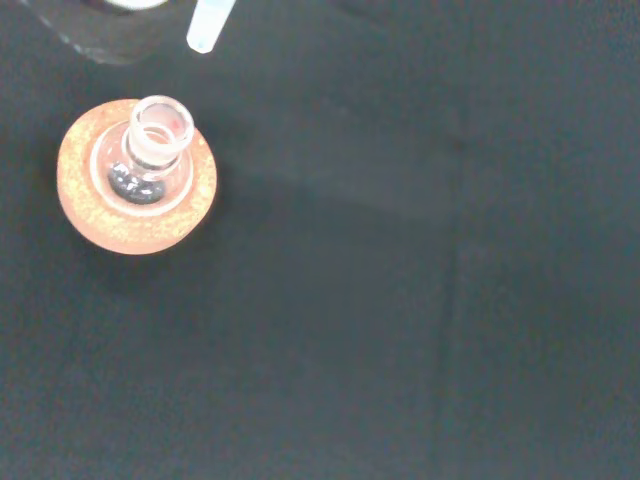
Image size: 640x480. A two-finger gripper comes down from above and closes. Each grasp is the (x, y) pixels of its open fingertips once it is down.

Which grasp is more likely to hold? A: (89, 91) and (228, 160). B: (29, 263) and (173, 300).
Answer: A

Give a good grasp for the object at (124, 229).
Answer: [[71, 122], [224, 177]]

